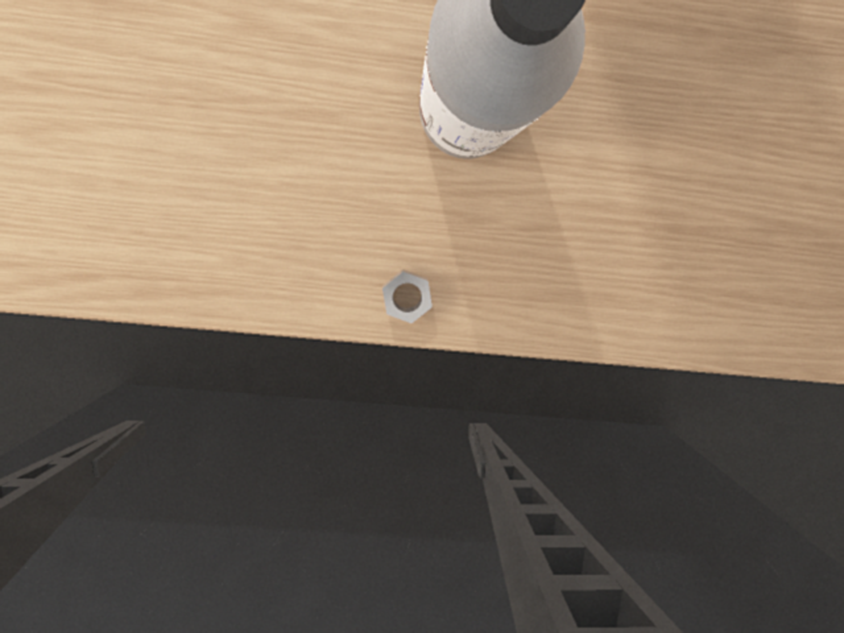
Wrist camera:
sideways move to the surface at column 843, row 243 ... Right 352mm
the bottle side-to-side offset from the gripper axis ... Right 63mm
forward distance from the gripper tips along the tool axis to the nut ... 199mm
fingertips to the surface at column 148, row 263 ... 265mm
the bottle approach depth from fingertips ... 76mm
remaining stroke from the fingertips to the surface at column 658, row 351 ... 214mm
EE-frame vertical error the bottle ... Up 110mm
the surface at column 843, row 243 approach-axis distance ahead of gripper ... 218mm
